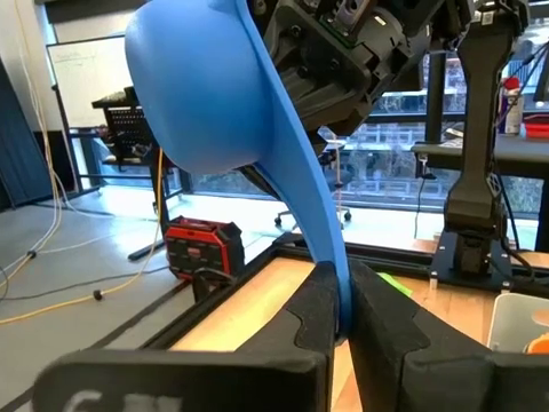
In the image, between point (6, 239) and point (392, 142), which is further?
point (6, 239)

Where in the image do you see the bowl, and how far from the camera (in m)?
(198, 92), 0.117 m

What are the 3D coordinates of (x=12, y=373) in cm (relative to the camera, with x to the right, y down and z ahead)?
(-120.1, 77.0, 177.4)

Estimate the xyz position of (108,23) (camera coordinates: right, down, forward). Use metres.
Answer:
(-1.652, -1.820, 3.819)

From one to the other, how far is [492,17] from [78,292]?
2.647m

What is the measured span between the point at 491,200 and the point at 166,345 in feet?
1.690

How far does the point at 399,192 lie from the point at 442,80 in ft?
7.643

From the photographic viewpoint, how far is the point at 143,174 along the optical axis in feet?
13.740

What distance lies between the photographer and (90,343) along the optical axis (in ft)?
6.327

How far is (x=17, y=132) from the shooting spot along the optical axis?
13.392 feet

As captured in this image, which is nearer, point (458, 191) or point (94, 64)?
point (458, 191)

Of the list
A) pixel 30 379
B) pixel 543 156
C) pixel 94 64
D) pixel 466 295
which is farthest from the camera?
pixel 94 64

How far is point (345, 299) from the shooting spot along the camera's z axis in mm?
90

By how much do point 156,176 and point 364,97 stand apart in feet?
8.444

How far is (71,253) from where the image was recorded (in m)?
3.060

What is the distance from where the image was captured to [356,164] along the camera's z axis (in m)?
3.301

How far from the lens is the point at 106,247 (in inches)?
123.30

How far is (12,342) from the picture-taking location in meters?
1.997
